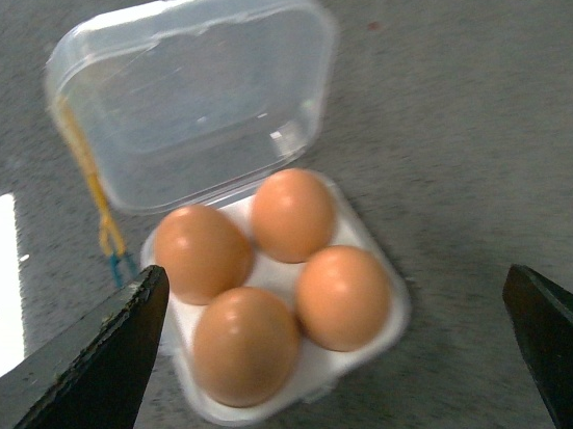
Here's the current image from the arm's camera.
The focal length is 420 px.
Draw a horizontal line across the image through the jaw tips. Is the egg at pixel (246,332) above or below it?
The egg at pixel (246,332) appears below the jaw tips in the image.
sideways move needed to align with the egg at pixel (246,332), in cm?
The side-to-side move that centers the gripper on the egg at pixel (246,332) is 2.5 centimetres to the left.
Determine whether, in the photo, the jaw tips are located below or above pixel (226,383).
The jaw tips appear above pixel (226,383) in the photo.
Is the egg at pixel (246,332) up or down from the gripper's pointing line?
For pointing at the egg at pixel (246,332), the required vertical shift in the gripper's frame is down.
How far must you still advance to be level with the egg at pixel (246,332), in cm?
The gripper's remaining advance to be level with the egg at pixel (246,332) is 2.7 centimetres.
